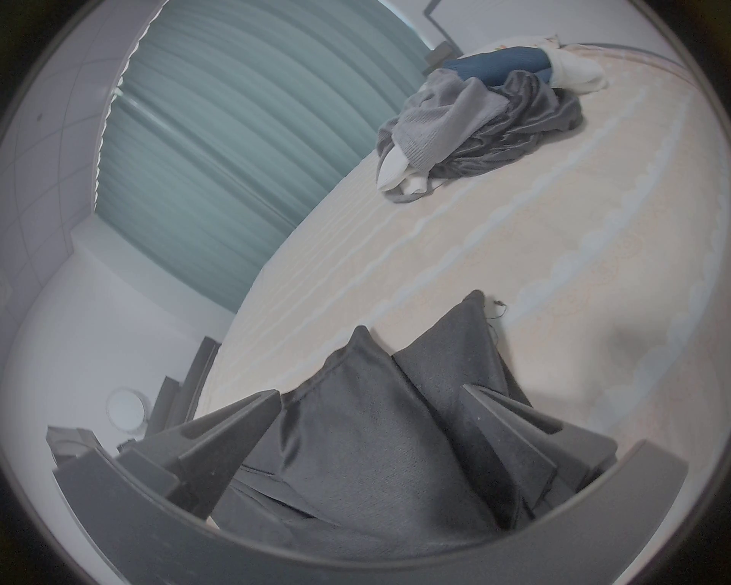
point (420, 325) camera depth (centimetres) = 15.3
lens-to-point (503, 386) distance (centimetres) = 7.7
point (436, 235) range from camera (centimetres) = 19.8
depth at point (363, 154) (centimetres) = 124.9
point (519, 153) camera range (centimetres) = 15.4
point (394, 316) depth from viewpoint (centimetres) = 18.0
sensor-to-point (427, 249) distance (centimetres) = 19.6
